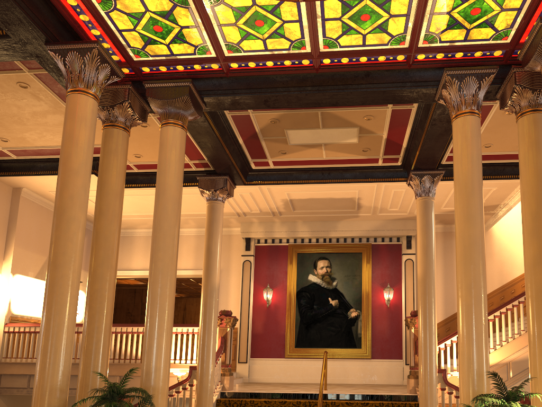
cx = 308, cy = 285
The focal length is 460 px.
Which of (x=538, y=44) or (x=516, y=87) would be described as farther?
(x=516, y=87)

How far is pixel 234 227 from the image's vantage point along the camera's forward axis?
14593mm

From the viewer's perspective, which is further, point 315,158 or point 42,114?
point 315,158

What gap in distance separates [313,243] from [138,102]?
321 inches

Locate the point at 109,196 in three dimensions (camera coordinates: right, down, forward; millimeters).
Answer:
(-2659, -1183, 6143)

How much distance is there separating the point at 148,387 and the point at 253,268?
8.69 meters

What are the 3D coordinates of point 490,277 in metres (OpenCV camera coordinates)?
(5.47, -0.23, 13.75)

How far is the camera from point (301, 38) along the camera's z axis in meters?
5.74

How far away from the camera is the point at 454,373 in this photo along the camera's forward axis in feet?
29.4

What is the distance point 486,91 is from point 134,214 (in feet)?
33.8

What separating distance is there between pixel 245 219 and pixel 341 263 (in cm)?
316

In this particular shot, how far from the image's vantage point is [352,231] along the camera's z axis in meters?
13.7

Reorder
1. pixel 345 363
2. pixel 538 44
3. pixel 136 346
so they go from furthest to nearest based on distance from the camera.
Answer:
1. pixel 136 346
2. pixel 345 363
3. pixel 538 44

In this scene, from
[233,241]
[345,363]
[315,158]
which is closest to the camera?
[315,158]

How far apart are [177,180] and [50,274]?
198cm

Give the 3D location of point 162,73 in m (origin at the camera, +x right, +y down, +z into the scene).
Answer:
(-2.07, -2.97, 6.47)

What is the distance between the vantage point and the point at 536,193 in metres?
5.64

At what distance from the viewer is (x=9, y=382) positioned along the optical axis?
1058cm

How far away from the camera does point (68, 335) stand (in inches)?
202

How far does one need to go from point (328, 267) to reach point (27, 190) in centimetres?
824

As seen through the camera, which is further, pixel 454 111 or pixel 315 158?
pixel 315 158

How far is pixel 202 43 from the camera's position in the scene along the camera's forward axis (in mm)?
5852

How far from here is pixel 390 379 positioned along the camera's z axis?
13.3m
